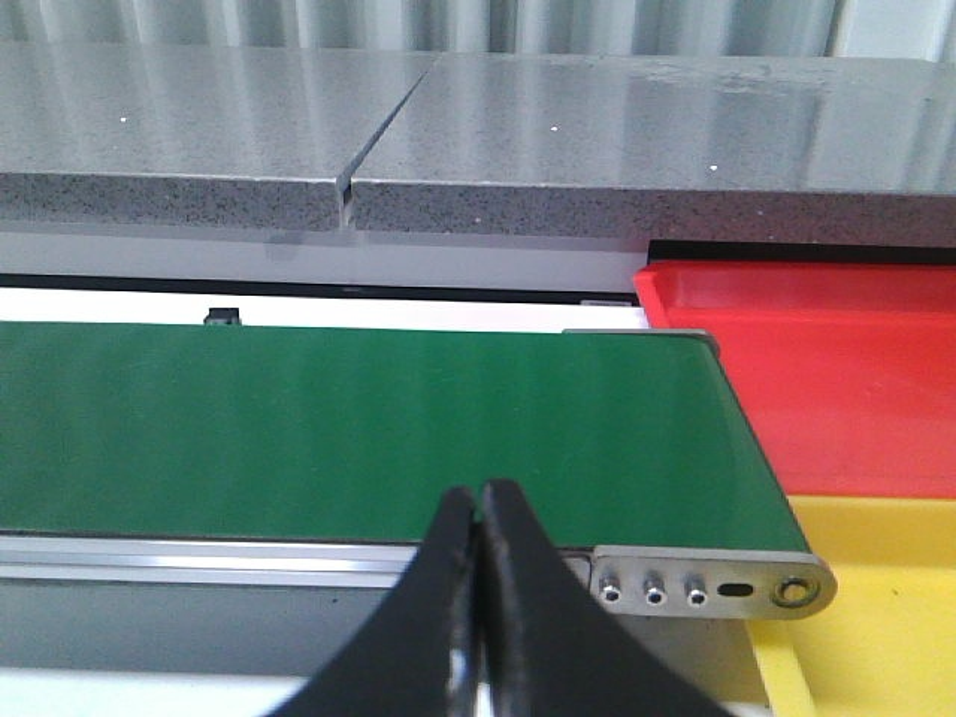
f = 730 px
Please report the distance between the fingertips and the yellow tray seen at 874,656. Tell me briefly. About 25.1 centimetres from the yellow tray seen at 874,656.
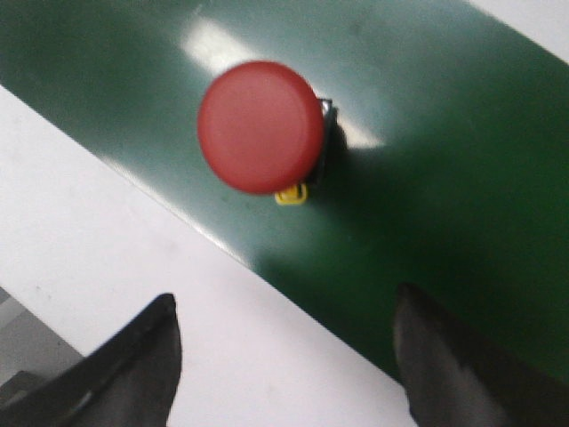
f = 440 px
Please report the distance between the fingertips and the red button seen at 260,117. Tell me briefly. About 5.5 centimetres from the red button seen at 260,117.
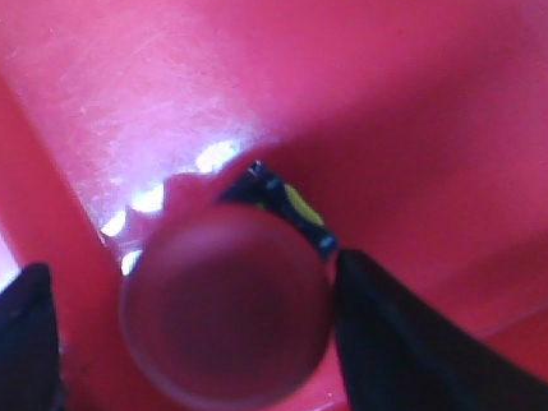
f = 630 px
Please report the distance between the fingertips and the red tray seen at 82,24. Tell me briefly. About 10.5 centimetres from the red tray seen at 82,24.
